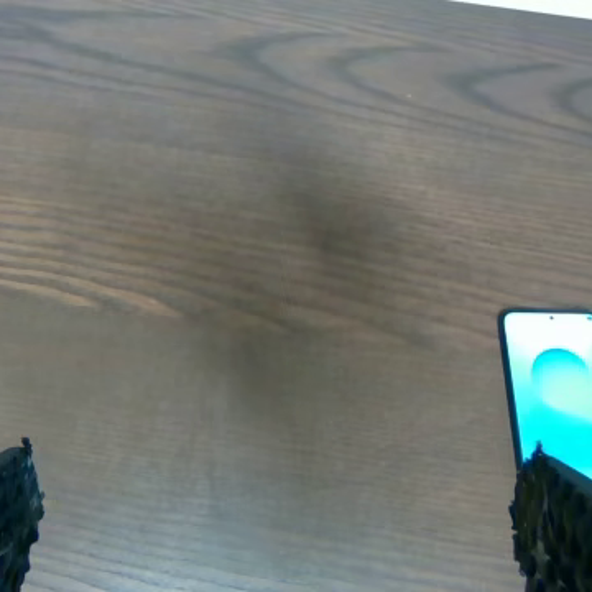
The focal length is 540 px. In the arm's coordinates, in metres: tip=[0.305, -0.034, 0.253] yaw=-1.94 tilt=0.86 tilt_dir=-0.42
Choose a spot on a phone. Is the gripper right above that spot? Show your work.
Phone: pixel (563, 400)
Spot straight below the gripper: (254, 511)
Gap right in the image ≈ 0.210 m
Gap up in the image ≈ 0.072 m
Image right, in the arm's axes = (cos(yaw), sin(yaw)) = (cos(-1.94), sin(-1.94)) = (-0.361, -0.933)
Image up, in the arm's axes = (-sin(yaw), cos(yaw)) = (0.933, -0.361)
Move = gap right * image right + gap up * image up = 0.210 * (-0.361, -0.933) + 0.072 * (0.933, -0.361) = (-0.009, -0.222) m
Goal = tip + move = (0.305, -0.034) + (-0.009, -0.222) = (0.296, -0.256) m
Length of the move = sqrt((-0.009)^2 + (-0.222)^2) = 0.222 m
Lined up (within 0.02 m)? 0.222 >= 0.02, so no
